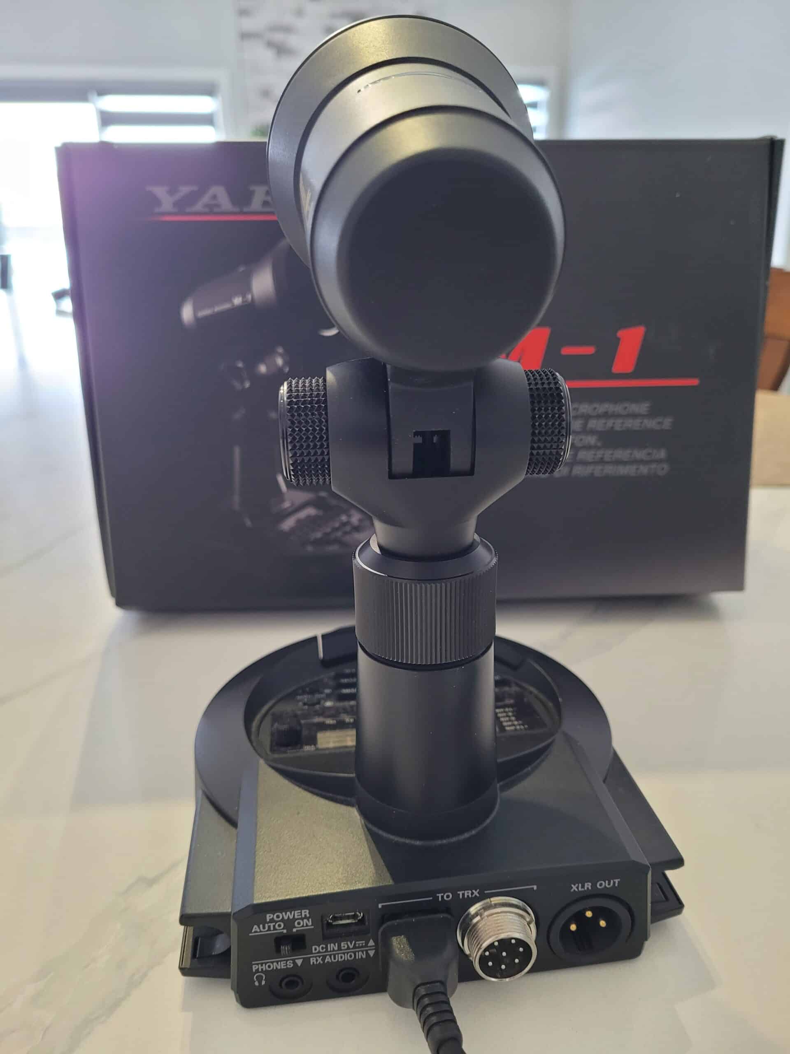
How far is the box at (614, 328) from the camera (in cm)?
43.2
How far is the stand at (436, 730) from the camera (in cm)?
24.6
